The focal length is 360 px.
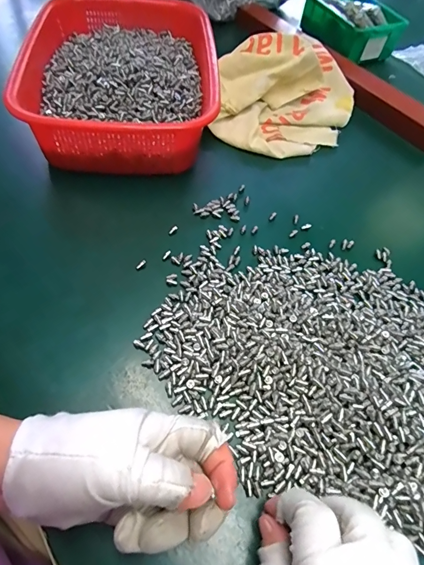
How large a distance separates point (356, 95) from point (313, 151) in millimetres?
134

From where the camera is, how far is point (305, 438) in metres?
0.252

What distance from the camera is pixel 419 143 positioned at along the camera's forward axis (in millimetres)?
472

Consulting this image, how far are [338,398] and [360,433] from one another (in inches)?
1.04

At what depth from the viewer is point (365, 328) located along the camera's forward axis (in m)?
0.303

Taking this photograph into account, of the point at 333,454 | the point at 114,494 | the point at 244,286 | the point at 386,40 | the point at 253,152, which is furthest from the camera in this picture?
the point at 386,40

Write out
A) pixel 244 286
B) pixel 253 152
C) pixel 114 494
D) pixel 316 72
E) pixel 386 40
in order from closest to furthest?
pixel 114 494, pixel 244 286, pixel 253 152, pixel 316 72, pixel 386 40

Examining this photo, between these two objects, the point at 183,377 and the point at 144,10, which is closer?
the point at 183,377

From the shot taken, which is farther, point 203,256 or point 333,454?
point 203,256

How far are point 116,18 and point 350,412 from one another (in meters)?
0.560

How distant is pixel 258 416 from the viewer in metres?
0.258

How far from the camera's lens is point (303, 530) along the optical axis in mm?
181

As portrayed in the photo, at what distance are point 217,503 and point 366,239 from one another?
28.7 cm

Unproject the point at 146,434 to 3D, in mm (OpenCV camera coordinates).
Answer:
(-36, 84, 193)

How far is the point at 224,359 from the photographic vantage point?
27.2 cm

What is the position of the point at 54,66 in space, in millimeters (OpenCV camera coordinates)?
(-185, -253, 417)

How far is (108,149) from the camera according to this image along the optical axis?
0.359 meters

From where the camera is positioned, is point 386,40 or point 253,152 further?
point 386,40

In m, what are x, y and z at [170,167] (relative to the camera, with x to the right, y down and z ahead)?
(-0.045, -0.124, 0.390)

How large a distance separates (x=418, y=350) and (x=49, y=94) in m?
0.444

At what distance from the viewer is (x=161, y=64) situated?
1.386 ft

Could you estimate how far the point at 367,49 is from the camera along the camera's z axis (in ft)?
1.857

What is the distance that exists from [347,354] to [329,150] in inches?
10.80
